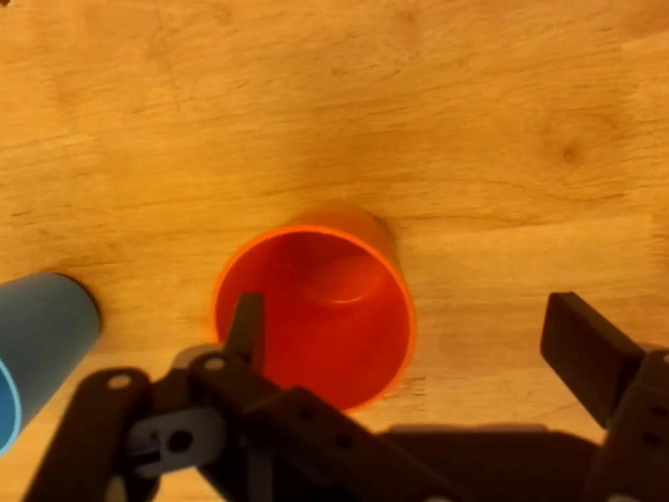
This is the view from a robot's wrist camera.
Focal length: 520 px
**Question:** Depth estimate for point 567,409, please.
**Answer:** 276 millimetres

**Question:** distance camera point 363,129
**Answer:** 248 millimetres

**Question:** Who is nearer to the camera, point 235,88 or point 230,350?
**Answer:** point 230,350

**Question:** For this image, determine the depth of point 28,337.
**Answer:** 239 millimetres

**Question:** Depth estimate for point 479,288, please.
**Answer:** 263 millimetres

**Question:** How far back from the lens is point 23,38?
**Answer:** 258 millimetres

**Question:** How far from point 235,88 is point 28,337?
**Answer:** 153 millimetres

